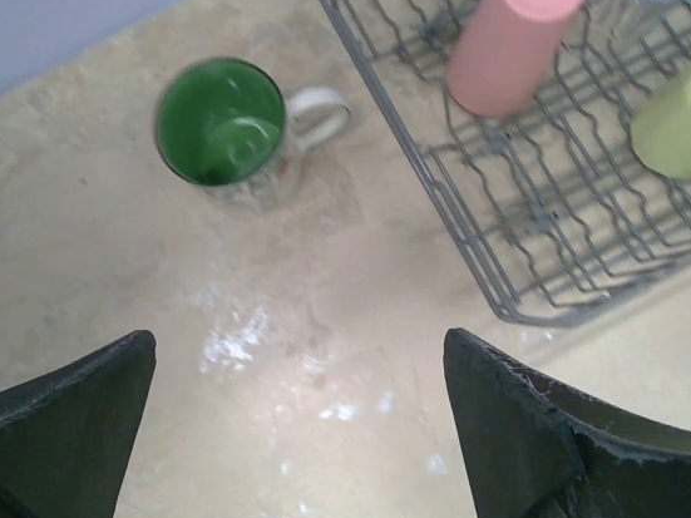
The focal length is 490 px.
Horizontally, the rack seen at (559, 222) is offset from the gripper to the right.
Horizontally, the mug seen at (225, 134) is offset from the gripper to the left.
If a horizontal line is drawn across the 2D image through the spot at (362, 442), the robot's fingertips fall above it.
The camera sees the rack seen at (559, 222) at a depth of 44.4 centimeters.
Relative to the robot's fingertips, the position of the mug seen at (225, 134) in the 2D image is higher.
